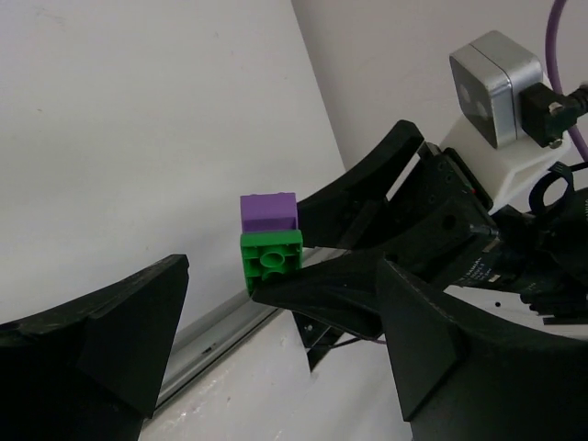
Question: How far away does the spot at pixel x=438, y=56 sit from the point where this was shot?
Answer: 72.8 cm

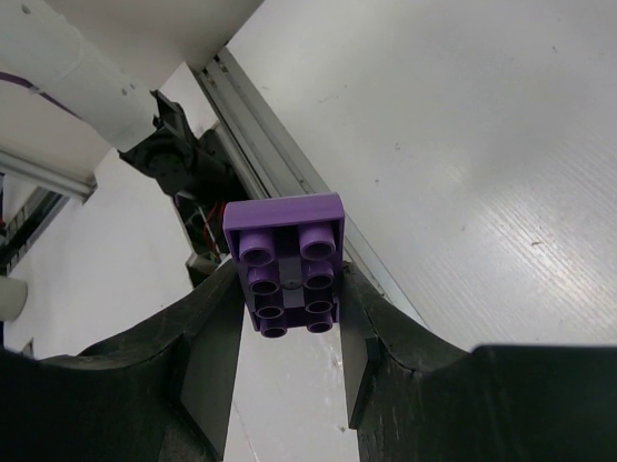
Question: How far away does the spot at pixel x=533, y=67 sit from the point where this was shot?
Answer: 38.0 cm

